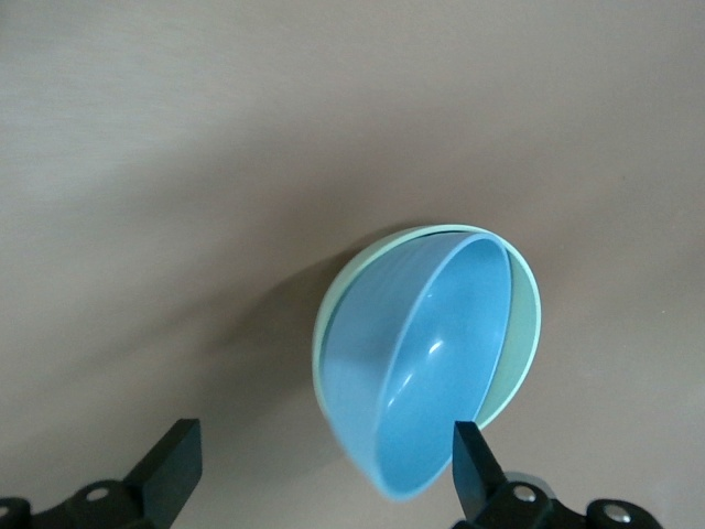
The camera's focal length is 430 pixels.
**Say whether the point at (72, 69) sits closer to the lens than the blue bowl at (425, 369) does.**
yes

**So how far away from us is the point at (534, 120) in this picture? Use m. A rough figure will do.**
The point at (534, 120) sits about 0.27m away.

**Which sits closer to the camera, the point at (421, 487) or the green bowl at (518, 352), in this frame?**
It's the point at (421, 487).

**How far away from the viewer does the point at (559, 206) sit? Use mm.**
The depth is 299mm.

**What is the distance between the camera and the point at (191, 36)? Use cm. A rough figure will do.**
Around 20cm.

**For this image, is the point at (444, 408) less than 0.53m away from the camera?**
yes

